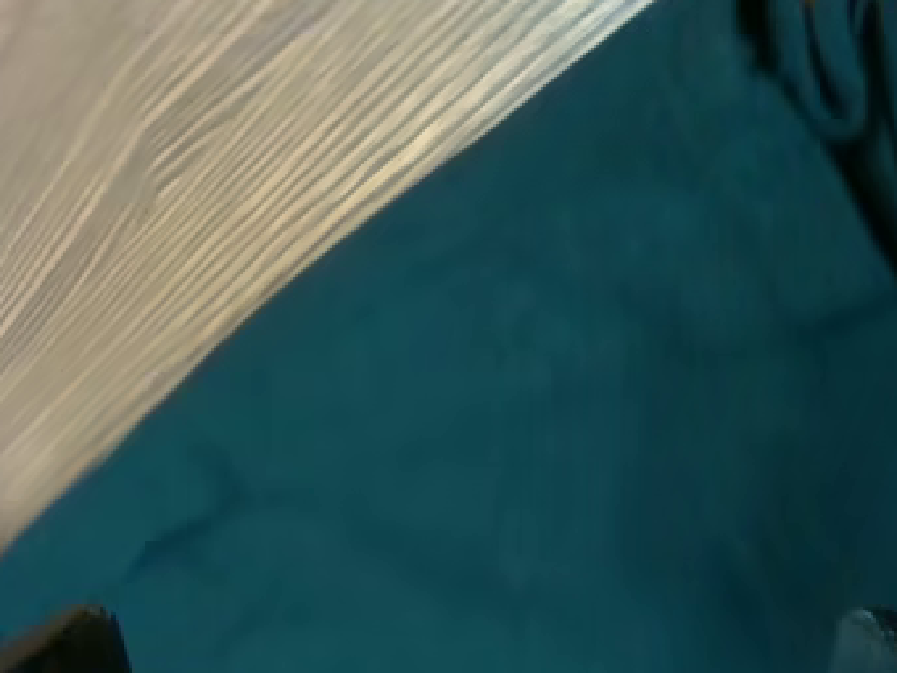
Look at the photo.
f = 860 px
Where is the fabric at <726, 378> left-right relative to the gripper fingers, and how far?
Right: 0.051 m

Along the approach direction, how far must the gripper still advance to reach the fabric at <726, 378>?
Around 0.084 m

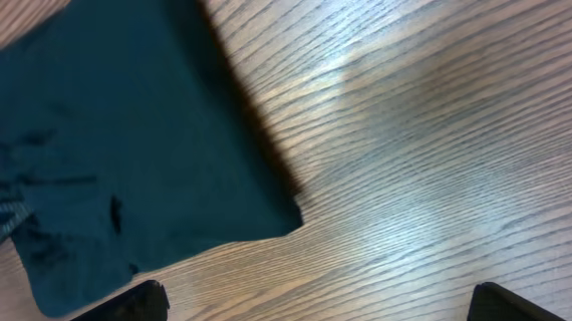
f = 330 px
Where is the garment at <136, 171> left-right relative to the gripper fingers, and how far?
Left: 0.167 m

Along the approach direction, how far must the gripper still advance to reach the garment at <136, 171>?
Around 0.200 m

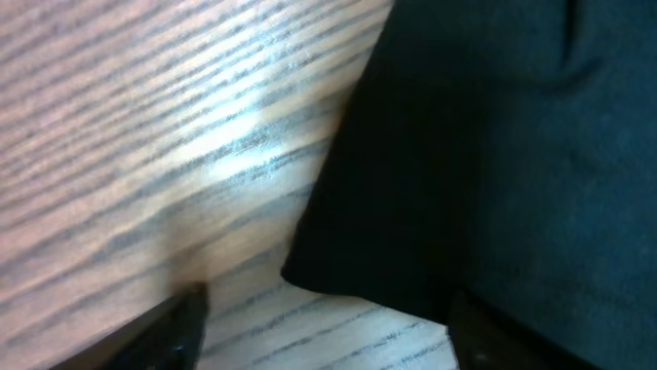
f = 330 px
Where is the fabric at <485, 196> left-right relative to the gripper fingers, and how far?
Right: 0.044 m

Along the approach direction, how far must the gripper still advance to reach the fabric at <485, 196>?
Around 0.010 m

